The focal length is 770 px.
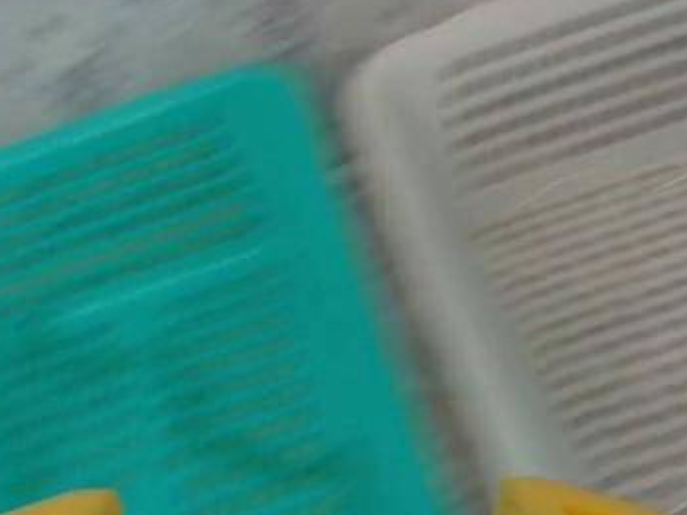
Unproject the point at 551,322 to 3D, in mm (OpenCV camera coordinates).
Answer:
(99, 31, 377)

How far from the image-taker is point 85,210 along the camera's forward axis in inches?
16.10

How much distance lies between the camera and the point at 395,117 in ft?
1.184

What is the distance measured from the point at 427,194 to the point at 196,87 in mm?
142

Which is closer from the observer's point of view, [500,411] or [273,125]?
[500,411]

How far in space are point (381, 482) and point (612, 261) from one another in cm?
15.8

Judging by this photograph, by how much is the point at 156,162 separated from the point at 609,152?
243 mm

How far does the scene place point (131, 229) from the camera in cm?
42.3

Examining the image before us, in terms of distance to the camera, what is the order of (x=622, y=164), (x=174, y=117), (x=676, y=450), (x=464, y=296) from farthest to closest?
1. (x=622, y=164)
2. (x=174, y=117)
3. (x=676, y=450)
4. (x=464, y=296)

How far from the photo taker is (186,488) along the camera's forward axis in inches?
14.51

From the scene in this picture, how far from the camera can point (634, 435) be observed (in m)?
0.339

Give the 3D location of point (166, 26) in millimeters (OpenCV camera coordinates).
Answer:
(-92, -120, 391)

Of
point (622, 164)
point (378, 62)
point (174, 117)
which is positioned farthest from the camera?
point (622, 164)

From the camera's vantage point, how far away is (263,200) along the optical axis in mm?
430

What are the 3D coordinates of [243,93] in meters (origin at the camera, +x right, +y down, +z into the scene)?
(-0.050, -0.082, 0.382)

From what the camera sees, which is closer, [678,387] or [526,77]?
[678,387]

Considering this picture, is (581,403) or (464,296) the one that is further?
(581,403)

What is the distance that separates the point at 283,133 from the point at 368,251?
9.2cm

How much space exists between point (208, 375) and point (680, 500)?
22.4 cm

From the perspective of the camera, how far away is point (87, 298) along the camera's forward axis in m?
0.441

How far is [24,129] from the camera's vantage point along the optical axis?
1.358 feet

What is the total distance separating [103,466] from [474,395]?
0.217 metres

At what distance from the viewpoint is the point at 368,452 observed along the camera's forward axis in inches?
14.18
